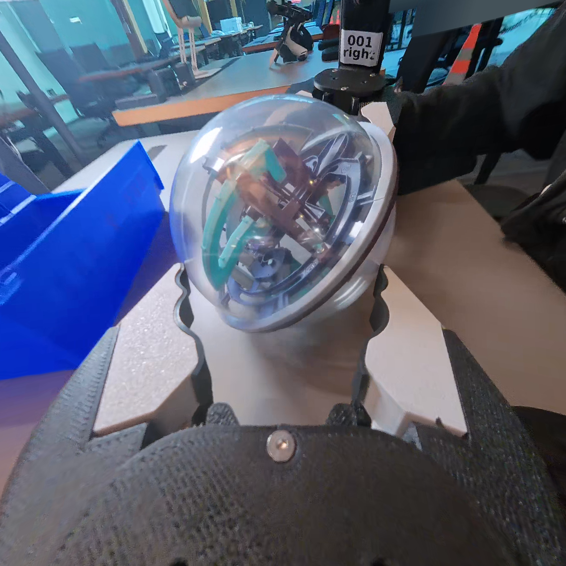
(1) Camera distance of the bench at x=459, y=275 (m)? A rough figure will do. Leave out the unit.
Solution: 0.23
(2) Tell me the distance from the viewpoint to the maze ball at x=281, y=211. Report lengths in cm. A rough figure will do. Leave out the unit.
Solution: 11
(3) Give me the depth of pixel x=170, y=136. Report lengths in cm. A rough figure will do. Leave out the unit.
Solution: 67
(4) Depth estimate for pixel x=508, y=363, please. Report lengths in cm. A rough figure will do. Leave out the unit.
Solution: 17
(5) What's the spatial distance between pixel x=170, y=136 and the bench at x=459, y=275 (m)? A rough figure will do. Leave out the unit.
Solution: 0.78
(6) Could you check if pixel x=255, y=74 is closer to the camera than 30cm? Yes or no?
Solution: No.
